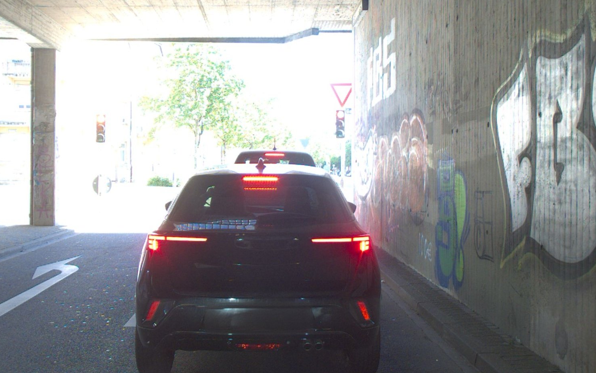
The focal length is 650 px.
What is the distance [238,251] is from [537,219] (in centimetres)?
255

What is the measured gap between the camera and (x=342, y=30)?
16.7 m

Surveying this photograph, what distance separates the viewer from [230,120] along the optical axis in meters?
60.8

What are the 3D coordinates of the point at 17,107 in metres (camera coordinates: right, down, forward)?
(-20.34, -5.48, 46.74)

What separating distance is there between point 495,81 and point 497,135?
509 mm

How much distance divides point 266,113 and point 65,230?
6279cm

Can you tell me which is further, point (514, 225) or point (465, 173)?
point (465, 173)

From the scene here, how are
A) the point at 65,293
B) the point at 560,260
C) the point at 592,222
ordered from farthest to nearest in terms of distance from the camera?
the point at 65,293 > the point at 560,260 > the point at 592,222

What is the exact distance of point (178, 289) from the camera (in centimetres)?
426

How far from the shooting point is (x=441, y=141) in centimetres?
811

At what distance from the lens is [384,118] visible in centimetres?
1190

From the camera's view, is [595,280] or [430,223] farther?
[430,223]

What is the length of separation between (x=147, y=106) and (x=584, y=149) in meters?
61.7

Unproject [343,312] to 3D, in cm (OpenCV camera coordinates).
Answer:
(31, 81, 440)

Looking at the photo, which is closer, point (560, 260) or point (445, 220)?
point (560, 260)

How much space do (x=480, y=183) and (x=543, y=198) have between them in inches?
59.9

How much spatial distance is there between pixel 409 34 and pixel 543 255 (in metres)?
5.40

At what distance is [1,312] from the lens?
264 inches

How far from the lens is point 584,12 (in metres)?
4.53

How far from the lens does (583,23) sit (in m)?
4.53

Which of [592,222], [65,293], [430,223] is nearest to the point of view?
[592,222]

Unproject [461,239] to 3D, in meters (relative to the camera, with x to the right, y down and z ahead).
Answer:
(1.82, 0.56, 7.28)

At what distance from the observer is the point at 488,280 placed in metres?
6.47
